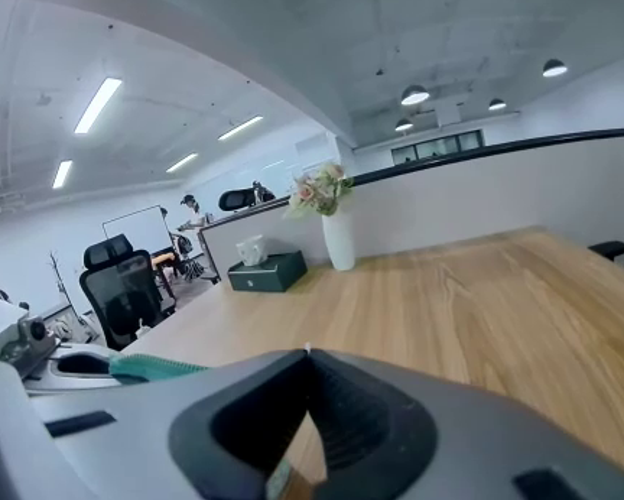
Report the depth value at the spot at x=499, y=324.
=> 26.6 cm.
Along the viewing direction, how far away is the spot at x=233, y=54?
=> 118.0 cm.
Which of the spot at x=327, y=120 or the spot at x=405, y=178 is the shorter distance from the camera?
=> The spot at x=405, y=178.
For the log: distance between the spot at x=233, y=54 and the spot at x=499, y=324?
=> 197.6 cm.
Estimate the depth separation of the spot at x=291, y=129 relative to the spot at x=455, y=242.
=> 395.4 cm.
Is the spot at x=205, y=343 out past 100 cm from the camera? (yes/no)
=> No.
